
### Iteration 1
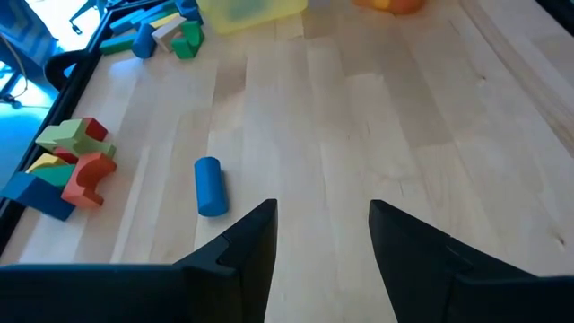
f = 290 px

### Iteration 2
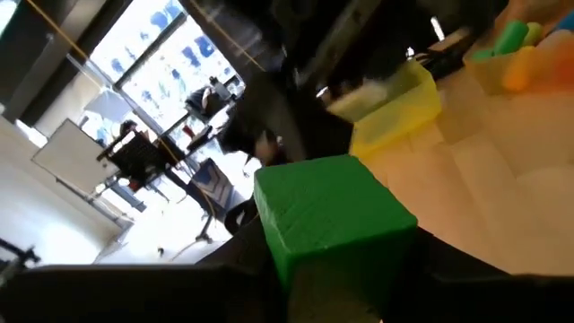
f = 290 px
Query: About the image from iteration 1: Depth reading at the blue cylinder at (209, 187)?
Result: 29.9 cm
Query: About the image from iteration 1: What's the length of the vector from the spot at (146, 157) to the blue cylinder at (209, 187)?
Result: 13.2 cm
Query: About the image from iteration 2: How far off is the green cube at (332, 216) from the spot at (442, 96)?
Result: 51.8 cm
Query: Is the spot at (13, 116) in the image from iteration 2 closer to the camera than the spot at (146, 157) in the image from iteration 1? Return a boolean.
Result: False
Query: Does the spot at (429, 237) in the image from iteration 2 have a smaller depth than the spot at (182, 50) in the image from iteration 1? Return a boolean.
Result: True
